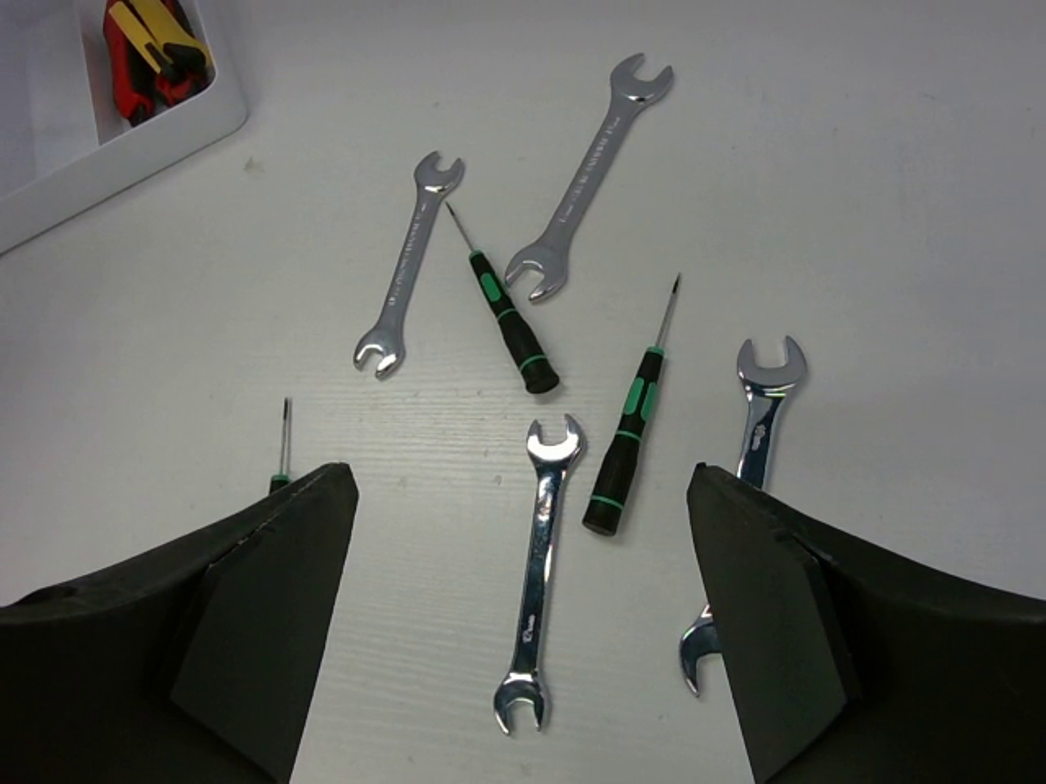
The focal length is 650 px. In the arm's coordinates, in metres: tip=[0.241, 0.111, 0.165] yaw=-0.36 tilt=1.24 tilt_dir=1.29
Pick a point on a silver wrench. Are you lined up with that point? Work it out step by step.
Silver wrench: at (433, 183)
Spot straight below the gripper: (604, 562)
Gap right in the picture ≈ -0.095 m
Gap up in the picture ≈ 0.237 m
Picture right, in the arm's axes = (cos(yaw), sin(yaw)) = (cos(-0.36), sin(-0.36)) = (0.936, -0.352)
Picture up, in the arm's axes = (-sin(yaw), cos(yaw)) = (0.352, 0.936)
Move = gap right × picture right + gap up × picture up = -0.095 × (0.936, -0.352) + 0.237 × (0.352, 0.936) = (-0.005, 0.255) m
Target = tip + move = (0.241, 0.111) + (-0.005, 0.255) = (0.236, 0.366) m
Distance to move = √((-0.005)² + 0.255²) = 0.255 m
Lined up (within 0.02 m)? 0.255 ≥ 0.02, so no
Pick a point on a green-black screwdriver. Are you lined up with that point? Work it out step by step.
Green-black screwdriver: at (615, 477)
Spot straight below the gripper: (604, 562)
Gap right in the picture ≈ 0.008 m
Gap up in the picture ≈ 0.037 m
Picture right, in the arm's axes = (cos(yaw), sin(yaw)) = (cos(-0.36), sin(-0.36)) = (0.936, -0.352)
Picture up, in the arm's axes = (-sin(yaw), cos(yaw)) = (0.352, 0.936)
Move = gap right × picture right + gap up × picture up = 0.008 × (0.936, -0.352) + 0.037 × (0.352, 0.936) = (0.021, 0.032) m
Target = tip + move = (0.241, 0.111) + (0.021, 0.032) = (0.262, 0.143) m
Distance to move = √(0.021² + 0.032²) = 0.038 m
Lined up (within 0.02 m)? 0.038 ≥ 0.02, so no
